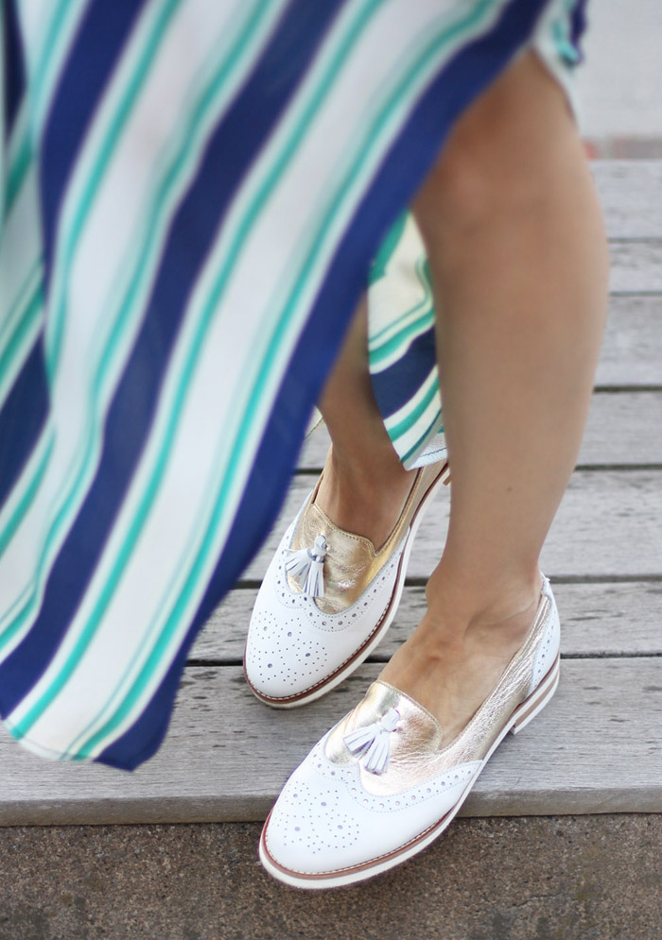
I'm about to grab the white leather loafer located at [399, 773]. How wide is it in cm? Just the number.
9.0
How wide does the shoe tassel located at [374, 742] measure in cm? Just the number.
2.6
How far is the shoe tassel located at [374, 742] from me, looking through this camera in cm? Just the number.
75.6
